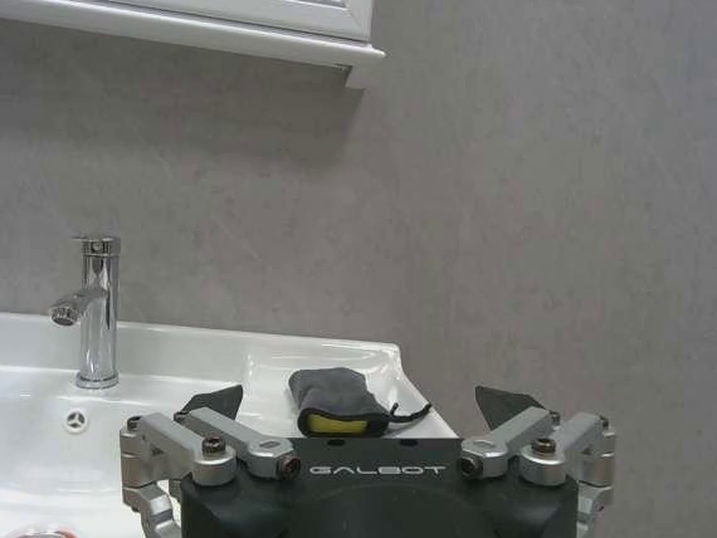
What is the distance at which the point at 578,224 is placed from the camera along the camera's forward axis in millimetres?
787

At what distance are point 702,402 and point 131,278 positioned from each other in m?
0.943

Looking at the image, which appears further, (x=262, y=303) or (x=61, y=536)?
(x=262, y=303)

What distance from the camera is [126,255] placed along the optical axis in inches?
26.56

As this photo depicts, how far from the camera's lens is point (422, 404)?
56.0cm

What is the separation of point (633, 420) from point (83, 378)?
846 millimetres

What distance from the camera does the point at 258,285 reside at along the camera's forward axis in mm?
710

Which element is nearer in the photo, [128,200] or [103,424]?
[103,424]

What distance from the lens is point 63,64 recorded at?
64.4 centimetres

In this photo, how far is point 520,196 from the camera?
30.24 inches

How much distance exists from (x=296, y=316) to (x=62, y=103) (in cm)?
43.2

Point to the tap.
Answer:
(92,312)

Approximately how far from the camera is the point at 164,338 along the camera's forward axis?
666 millimetres

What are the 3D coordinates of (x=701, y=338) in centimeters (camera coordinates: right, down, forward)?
(57.2, 11.7, 83.6)

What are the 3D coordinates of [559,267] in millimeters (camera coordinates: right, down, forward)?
(316, -2, 787)

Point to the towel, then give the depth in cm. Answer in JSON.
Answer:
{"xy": [340, 402], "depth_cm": 52.5}

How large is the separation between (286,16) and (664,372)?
2.620 feet

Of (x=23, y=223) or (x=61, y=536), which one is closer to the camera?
(x=61, y=536)

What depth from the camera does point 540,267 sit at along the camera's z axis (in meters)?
0.782
